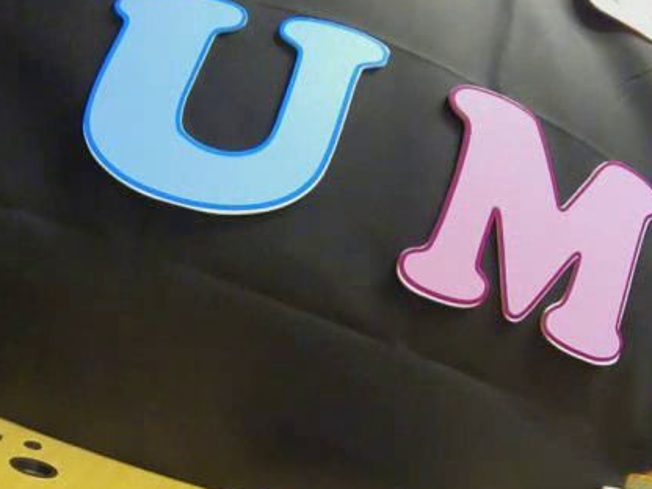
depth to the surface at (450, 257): 23.1 in
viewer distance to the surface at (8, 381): 20.4 in
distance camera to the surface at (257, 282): 21.9 in
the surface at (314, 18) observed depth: 24.3 in
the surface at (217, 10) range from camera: 23.1 in
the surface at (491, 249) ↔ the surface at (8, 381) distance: 25.0 in
